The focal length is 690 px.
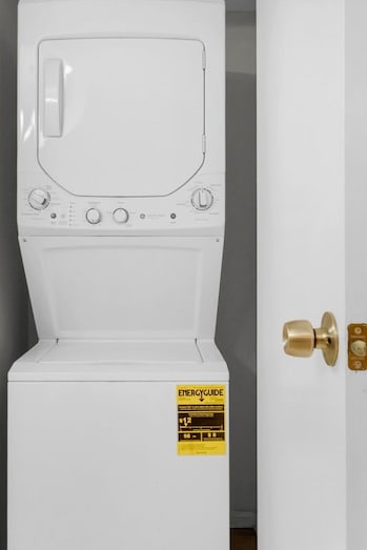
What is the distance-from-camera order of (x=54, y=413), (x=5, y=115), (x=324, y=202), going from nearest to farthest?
1. (x=324, y=202)
2. (x=54, y=413)
3. (x=5, y=115)

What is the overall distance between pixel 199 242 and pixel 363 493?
1392 mm

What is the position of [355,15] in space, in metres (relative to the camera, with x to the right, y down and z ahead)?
(0.22, -0.33, 0.87)

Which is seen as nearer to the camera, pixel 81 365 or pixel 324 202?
pixel 324 202

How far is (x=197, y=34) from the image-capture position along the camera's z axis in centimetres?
213

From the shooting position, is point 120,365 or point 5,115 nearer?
point 120,365

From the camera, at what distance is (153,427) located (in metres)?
1.94

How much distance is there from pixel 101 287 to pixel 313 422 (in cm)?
128

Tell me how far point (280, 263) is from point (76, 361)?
0.83m

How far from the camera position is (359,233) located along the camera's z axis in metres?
0.89

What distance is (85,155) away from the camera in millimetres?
2141

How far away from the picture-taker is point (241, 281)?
303 cm

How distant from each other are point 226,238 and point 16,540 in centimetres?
155

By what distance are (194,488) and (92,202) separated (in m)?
0.90

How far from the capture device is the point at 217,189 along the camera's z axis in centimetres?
218

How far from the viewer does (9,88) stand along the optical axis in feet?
8.39

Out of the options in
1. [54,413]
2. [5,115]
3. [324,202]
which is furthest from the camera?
[5,115]

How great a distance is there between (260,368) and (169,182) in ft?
2.29

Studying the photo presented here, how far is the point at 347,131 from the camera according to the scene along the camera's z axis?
2.90ft

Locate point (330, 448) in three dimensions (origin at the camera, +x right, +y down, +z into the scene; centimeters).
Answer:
(21, 24, 99)

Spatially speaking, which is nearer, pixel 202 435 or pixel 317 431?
pixel 317 431

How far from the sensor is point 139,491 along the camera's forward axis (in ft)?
6.38

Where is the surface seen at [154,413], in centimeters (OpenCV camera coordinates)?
(-8, 39, 194)
